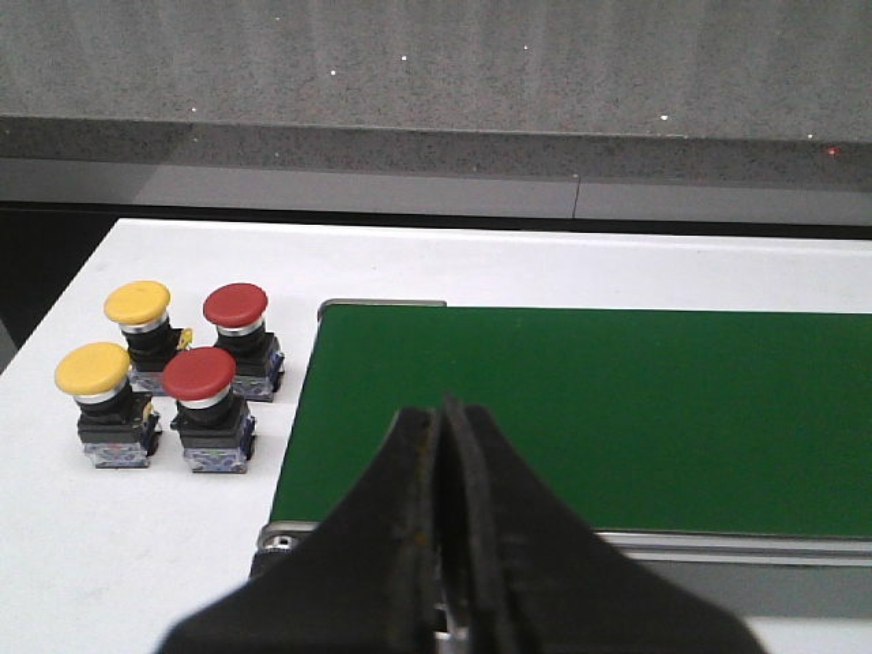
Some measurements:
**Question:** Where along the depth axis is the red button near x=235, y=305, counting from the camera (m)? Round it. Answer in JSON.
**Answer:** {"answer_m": 0.40}

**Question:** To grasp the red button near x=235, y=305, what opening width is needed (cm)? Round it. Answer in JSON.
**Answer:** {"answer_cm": 4}

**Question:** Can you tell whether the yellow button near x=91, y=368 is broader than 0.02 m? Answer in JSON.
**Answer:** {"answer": true}

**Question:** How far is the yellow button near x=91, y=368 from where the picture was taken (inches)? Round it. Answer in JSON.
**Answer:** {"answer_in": 14}

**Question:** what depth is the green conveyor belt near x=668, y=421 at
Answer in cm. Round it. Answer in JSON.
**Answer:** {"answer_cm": 34}

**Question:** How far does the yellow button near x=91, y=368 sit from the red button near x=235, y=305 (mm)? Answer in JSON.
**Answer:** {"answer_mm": 83}

